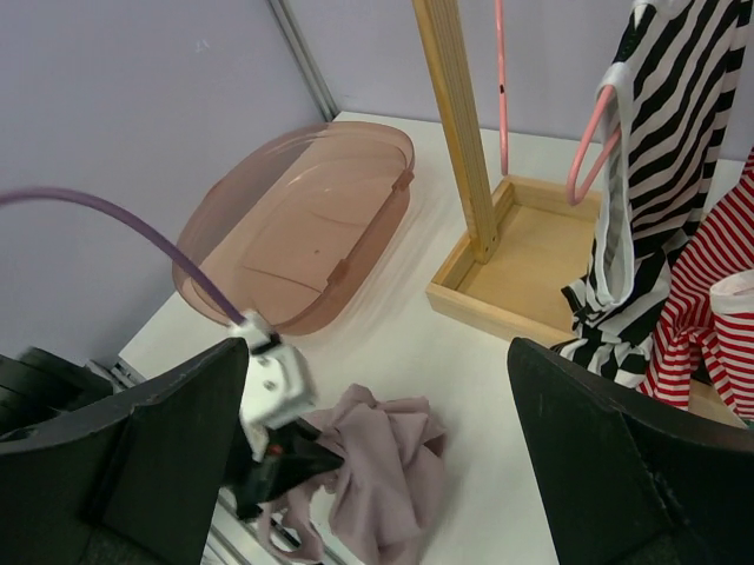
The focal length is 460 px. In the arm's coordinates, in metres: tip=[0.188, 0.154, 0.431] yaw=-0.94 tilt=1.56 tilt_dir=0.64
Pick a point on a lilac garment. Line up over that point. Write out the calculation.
Lilac garment: at (385, 485)
Where the gripper would land: (517, 557)
Offset right in the picture ≈ -0.088 m
Offset up in the picture ≈ 0.038 m
Picture right, in the arm's axes = (cos(yaw), sin(yaw)) = (cos(-0.94), sin(-0.94)) = (0.590, -0.808)
Picture up, in the arm's axes = (-sin(yaw), cos(yaw)) = (0.808, 0.590)
Move = offset right × picture right + offset up × picture up = -0.088 × (0.590, -0.808) + 0.038 × (0.808, 0.590) = (-0.021, 0.094) m
Target = tip + move = (0.188, 0.154) + (-0.021, 0.094) = (0.167, 0.248) m
Length of the move = √((-0.021)² + 0.094²) = 0.096 m
Lined up before the move (within 0.02 m)? 0.096 ≥ 0.02, so no
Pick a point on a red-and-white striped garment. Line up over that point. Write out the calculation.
Red-and-white striped garment: at (698, 328)
Where the gripper would land: (517, 557)
Offset right in the picture ≈ 0.202 m
Offset up in the picture ≈ 0.153 m
Picture right, in the arm's axes = (cos(yaw), sin(yaw)) = (cos(-0.94), sin(-0.94)) = (0.590, -0.808)
Picture up, in the arm's axes = (-sin(yaw), cos(yaw)) = (0.808, 0.590)
Move = offset right × picture right + offset up × picture up = 0.202 × (0.590, -0.808) + 0.153 × (0.808, 0.590) = (0.243, -0.073) m
Target = tip + move = (0.188, 0.154) + (0.243, -0.073) = (0.431, 0.081) m
Length of the move = √(0.243² + (-0.073)²) = 0.254 m
Lined up before the move (within 0.02 m)? 0.254 ≥ 0.02, so no
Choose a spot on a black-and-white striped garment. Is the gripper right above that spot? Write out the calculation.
Black-and-white striped garment: at (672, 75)
Where the gripper would land: (517, 557)
Offset right in the picture ≈ 0.170 m
Offset up in the picture ≈ 0.204 m
Picture right, in the arm's axes = (cos(yaw), sin(yaw)) = (cos(-0.94), sin(-0.94)) = (0.590, -0.808)
Picture up, in the arm's axes = (-sin(yaw), cos(yaw)) = (0.808, 0.590)
Move = offset right × picture right + offset up × picture up = 0.170 × (0.590, -0.808) + 0.204 × (0.808, 0.590) = (0.265, -0.017) m
Target = tip + move = (0.188, 0.154) + (0.265, -0.017) = (0.453, 0.137) m
Length of the move = √(0.265² + (-0.017)²) = 0.266 m
Lined up (within 0.02 m)? 0.266 ≥ 0.02, so no
